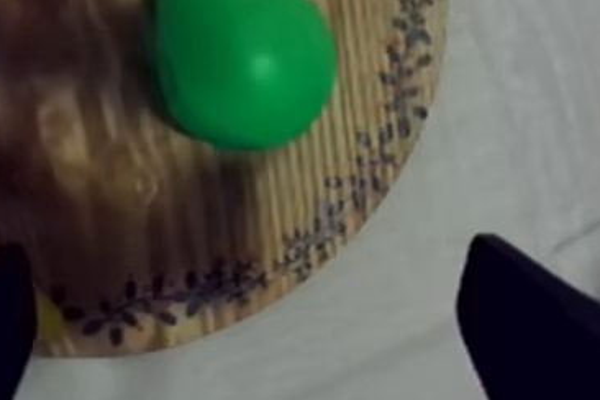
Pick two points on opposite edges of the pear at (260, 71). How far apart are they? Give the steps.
Actual size ≈ 7.2 cm
Endpoints: (156, 7), (322, 109)
Size in the image = sqrt((322 - 156)^2 + (109 - 7)^2) = 195 px
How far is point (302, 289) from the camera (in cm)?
29.1
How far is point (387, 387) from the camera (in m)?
0.31
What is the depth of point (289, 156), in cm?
27.4
